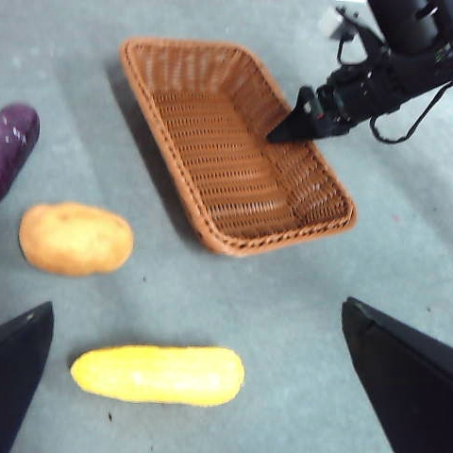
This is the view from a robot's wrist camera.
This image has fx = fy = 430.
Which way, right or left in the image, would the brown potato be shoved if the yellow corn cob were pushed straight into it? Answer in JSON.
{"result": "left"}

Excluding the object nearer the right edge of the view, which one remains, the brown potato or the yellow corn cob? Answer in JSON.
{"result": "the brown potato"}

